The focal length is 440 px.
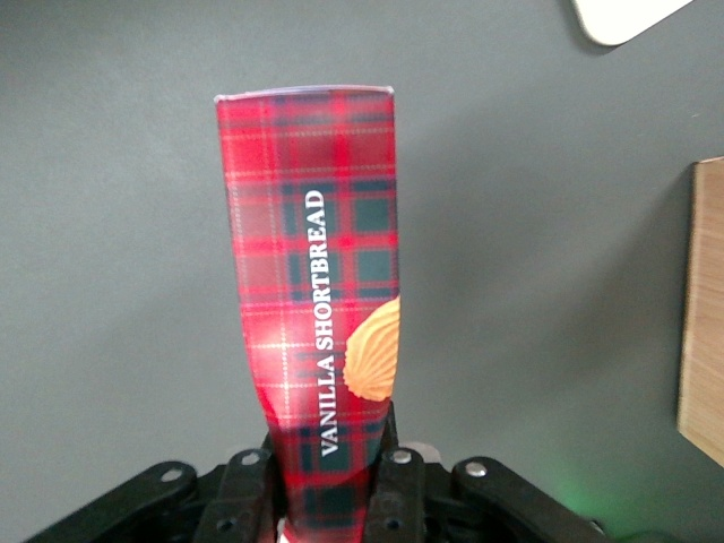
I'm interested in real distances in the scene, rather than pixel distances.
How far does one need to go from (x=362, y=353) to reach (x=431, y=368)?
42.2 cm

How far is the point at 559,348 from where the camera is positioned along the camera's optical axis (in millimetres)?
527

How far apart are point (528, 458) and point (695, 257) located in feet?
1.04

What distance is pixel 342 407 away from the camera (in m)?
0.11

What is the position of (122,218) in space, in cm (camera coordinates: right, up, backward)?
(-23.4, 5.7, -42.1)

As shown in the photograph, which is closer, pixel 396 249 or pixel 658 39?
pixel 396 249

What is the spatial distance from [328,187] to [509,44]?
0.41 m

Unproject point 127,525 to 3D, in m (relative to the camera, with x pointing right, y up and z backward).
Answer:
(-0.051, -0.053, -0.093)

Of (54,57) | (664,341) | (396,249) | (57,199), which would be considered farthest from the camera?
(664,341)

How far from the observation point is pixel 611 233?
491 mm

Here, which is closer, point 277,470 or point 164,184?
point 277,470

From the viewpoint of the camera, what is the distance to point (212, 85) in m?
0.40

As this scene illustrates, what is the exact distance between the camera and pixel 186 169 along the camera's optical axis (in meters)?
0.41

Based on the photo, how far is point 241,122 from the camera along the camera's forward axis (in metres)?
0.09

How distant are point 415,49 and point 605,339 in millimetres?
400

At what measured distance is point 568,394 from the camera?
0.55 m

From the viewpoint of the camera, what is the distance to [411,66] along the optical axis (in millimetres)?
413
